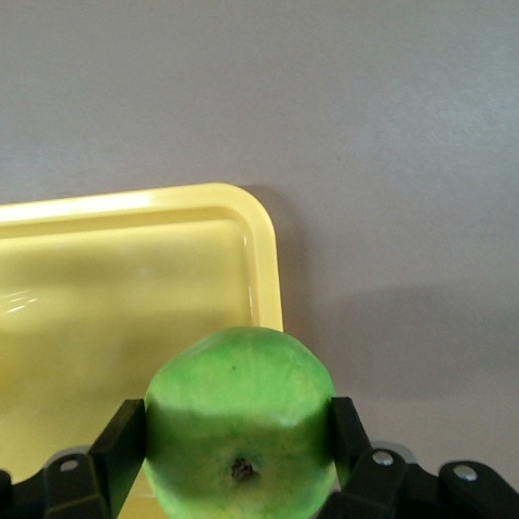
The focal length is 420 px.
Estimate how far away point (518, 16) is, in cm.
24.4
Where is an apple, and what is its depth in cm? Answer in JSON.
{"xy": [237, 404], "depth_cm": 14.1}
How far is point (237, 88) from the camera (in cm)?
27.4
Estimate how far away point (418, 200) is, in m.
0.27
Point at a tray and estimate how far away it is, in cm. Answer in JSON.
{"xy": [62, 300], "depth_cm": 31.3}
